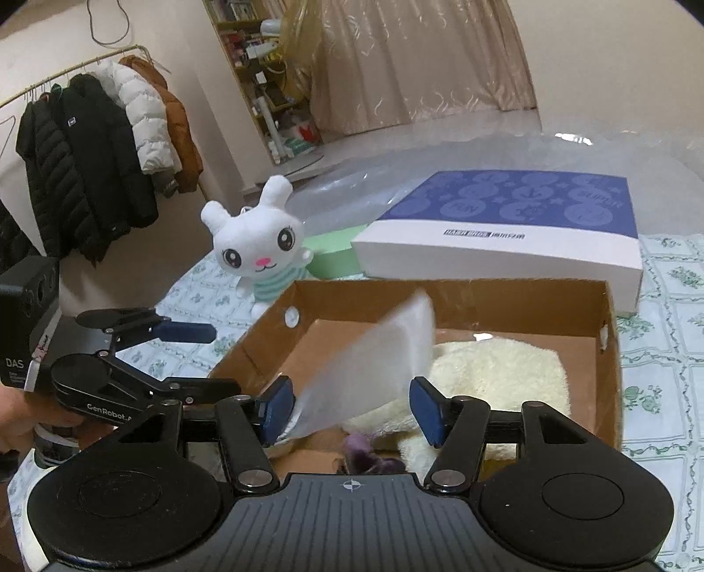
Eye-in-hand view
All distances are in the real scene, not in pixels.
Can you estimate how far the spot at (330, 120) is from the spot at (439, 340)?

201.7 centimetres

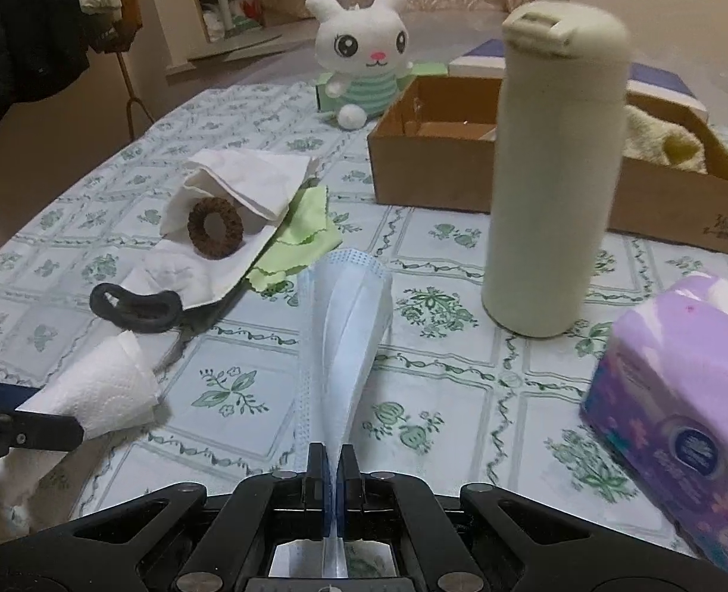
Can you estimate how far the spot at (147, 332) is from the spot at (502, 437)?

21.4 centimetres

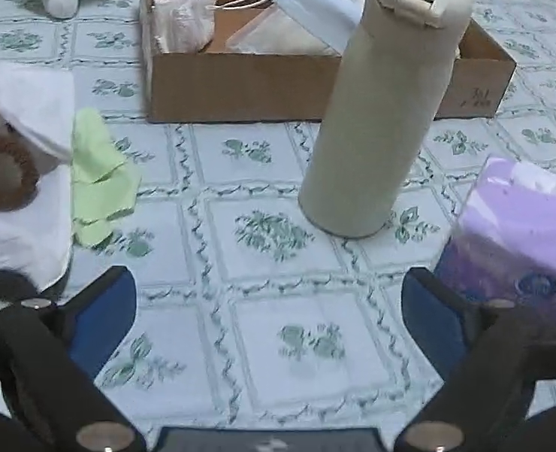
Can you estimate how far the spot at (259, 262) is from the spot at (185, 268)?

4.7 centimetres

